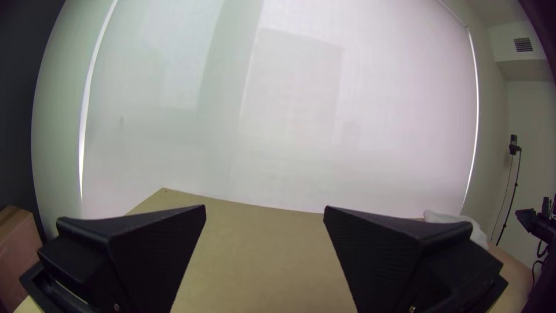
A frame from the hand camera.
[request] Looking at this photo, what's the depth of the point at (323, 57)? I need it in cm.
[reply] 54.2 centimeters
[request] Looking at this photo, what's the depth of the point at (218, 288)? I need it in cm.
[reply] 23.0 centimeters
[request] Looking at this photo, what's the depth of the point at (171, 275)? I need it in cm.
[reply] 6.5 centimeters
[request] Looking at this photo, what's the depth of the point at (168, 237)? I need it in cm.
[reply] 6.7 centimeters
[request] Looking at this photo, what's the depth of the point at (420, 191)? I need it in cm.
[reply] 63.2 centimeters
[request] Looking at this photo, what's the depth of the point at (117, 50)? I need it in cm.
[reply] 48.2 centimeters
